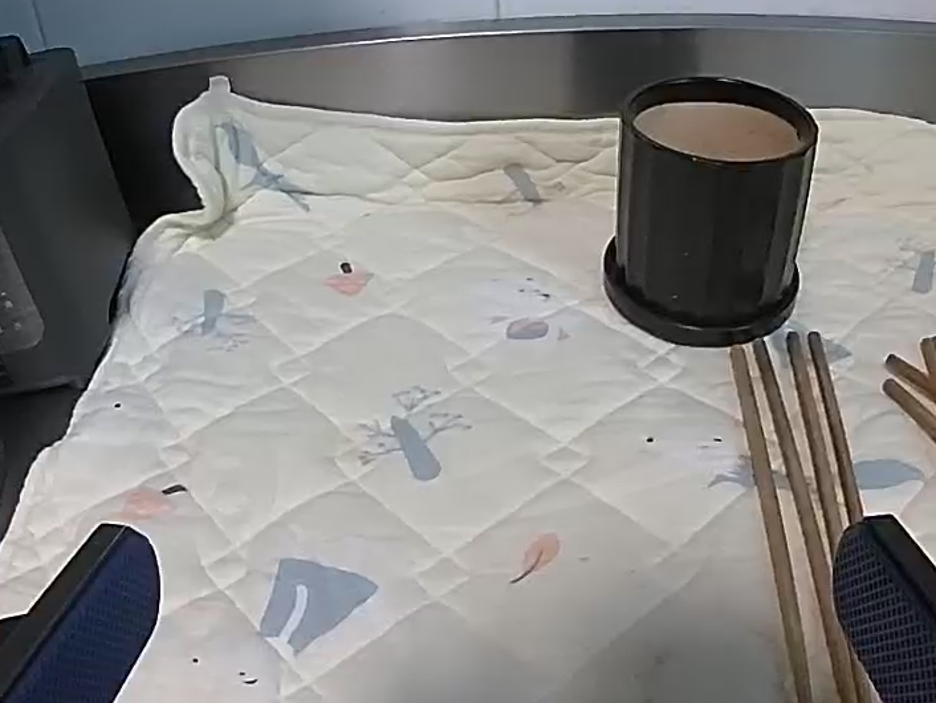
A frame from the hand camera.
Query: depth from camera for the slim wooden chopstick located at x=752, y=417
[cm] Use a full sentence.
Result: The distance from the camera to the slim wooden chopstick located at x=752, y=417 is 38.3 cm.
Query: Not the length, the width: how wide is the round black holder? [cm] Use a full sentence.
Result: The width across the round black holder works out to 9.6 cm.
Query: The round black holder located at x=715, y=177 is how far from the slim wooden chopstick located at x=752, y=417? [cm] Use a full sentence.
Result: Between the slim wooden chopstick located at x=752, y=417 and the round black holder located at x=715, y=177, the distance is 11.8 cm.
